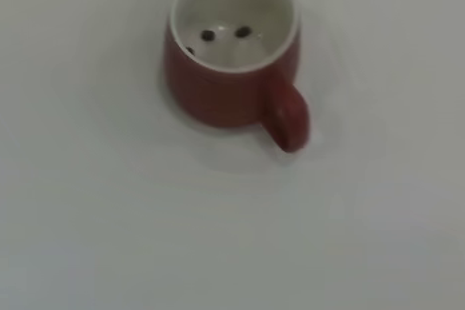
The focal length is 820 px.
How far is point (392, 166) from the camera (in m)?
0.568
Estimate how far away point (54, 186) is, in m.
0.574
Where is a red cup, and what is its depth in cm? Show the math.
Pixel: (231, 39)
Opposite edges: (165, 65), (298, 53)
Apparent span = √((298 - 165)² + (65 - 53)²) = 134 px
Physical span ≈ 8.8 cm
Distance from the camera = focal length × physical span / apparent span = 820 × 8.8 / 134 = 53.9 cm
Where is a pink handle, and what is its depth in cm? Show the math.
Pixel: (285, 116)
Opposite edges: (285, 79), (285, 150)
Apparent span = 150 - 79 = 71 px
Physical span ≈ 4.9 cm
Distance from the camera = focal length × physical span / apparent span = 820 × 4.9 / 71 = 56.6 cm
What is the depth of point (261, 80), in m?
0.514
